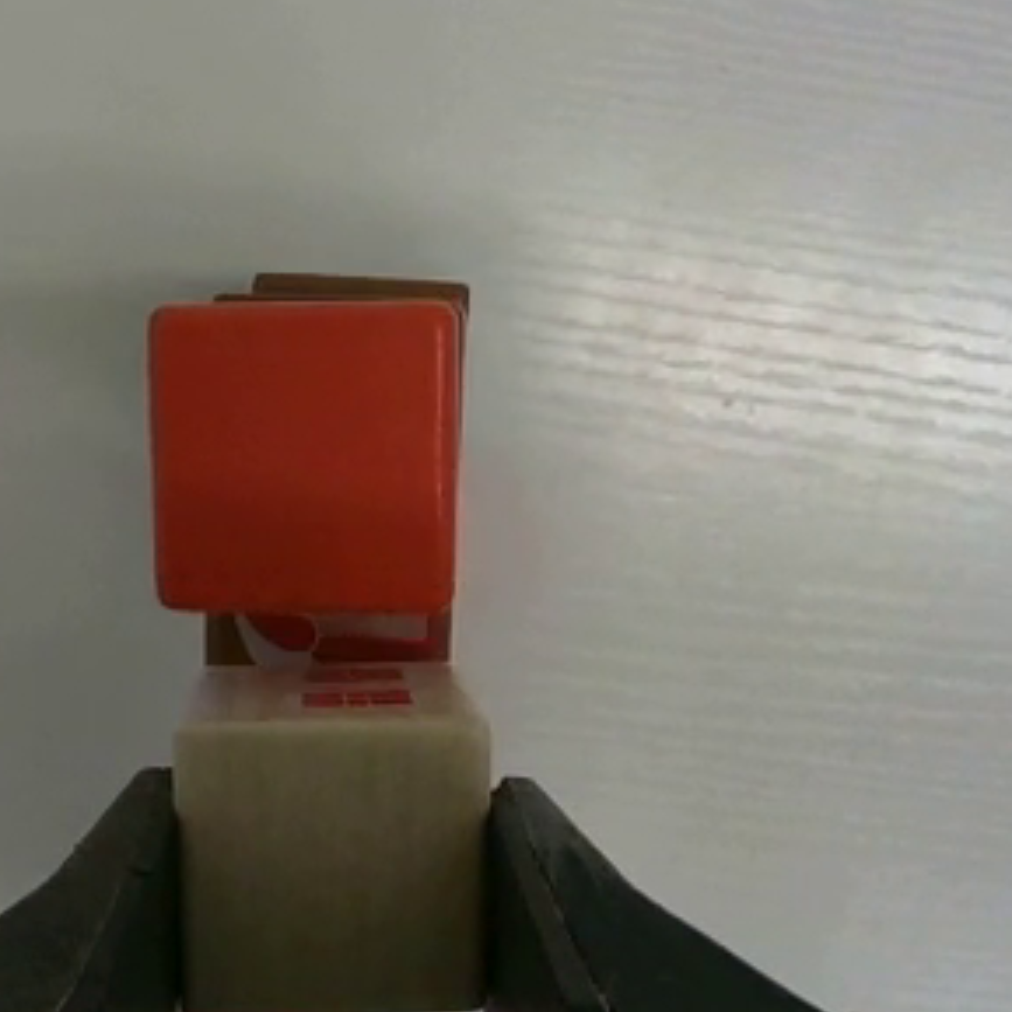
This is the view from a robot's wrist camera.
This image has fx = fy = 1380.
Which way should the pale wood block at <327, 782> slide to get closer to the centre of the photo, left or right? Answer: Right.
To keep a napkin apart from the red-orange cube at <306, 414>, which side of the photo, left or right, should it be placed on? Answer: Right.
